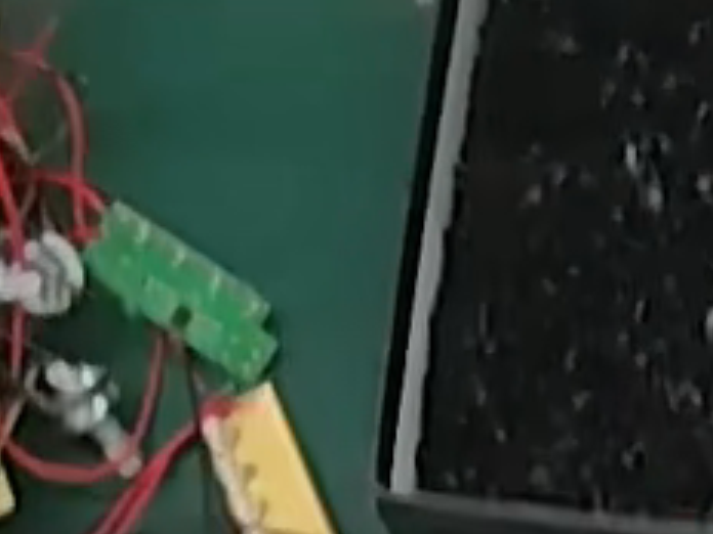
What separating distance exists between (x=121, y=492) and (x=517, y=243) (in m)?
0.101

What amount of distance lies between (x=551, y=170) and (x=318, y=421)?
3.02 inches

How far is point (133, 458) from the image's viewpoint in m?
0.401

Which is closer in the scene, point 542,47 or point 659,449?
point 659,449

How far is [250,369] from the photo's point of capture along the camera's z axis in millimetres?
405

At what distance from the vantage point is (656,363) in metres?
0.381

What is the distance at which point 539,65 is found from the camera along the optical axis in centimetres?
41.4

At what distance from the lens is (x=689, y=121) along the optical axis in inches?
16.02

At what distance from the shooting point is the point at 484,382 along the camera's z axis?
1.244 feet

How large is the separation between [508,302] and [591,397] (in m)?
0.028

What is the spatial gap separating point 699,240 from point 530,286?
3.9cm

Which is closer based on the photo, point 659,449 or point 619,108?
point 659,449

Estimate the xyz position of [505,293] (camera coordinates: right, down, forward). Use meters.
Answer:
(0.032, 0.006, 0.389)

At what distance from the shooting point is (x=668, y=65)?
41.0 cm

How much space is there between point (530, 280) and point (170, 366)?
0.083 m

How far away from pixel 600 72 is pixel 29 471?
0.154m

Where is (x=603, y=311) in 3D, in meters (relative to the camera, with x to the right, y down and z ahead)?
(0.053, 0.010, 0.387)

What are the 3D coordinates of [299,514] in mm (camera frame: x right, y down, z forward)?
(-12, 51, 381)

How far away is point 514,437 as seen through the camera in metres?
0.376

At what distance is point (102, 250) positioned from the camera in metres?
0.408
